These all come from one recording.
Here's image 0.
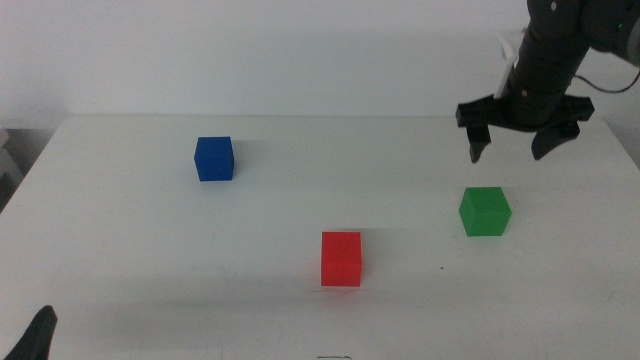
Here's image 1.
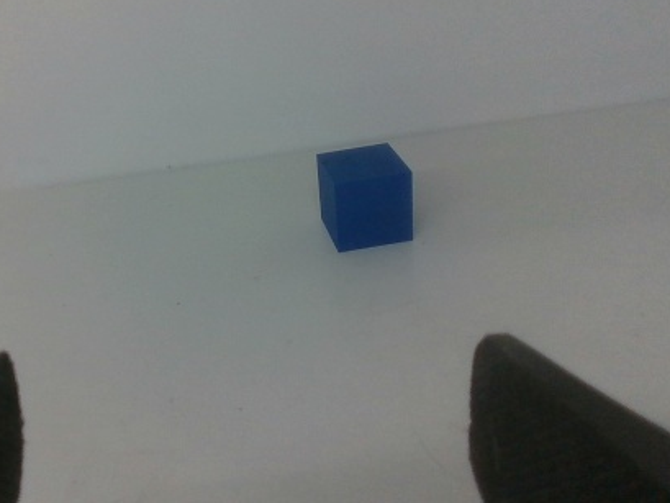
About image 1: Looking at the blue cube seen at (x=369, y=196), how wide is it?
0.061 m
